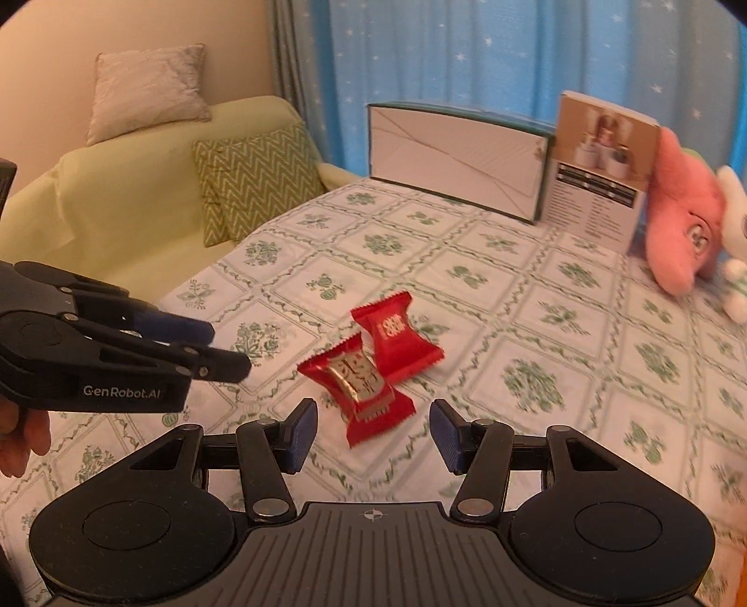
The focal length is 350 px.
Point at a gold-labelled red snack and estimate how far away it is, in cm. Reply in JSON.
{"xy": [372, 407], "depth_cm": 20.7}
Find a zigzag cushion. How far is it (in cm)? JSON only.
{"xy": [257, 178], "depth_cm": 102.4}
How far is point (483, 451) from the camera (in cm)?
7.8
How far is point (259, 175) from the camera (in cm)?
102.4
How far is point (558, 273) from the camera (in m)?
0.34
